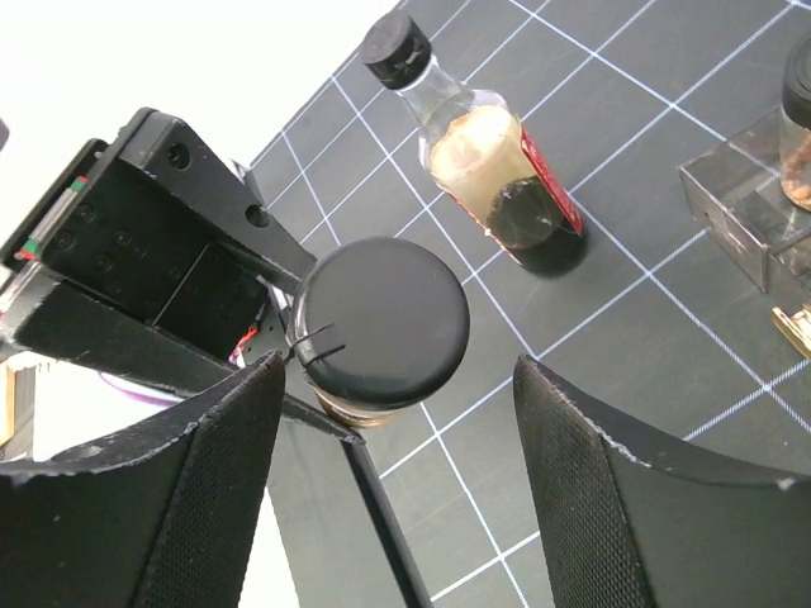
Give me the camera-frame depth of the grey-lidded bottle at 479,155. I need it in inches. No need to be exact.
approx. 11 inches

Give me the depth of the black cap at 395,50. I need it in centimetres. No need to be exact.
approx. 23 centimetres

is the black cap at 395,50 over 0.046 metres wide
nope

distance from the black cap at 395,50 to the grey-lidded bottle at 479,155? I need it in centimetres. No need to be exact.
approx. 8 centimetres

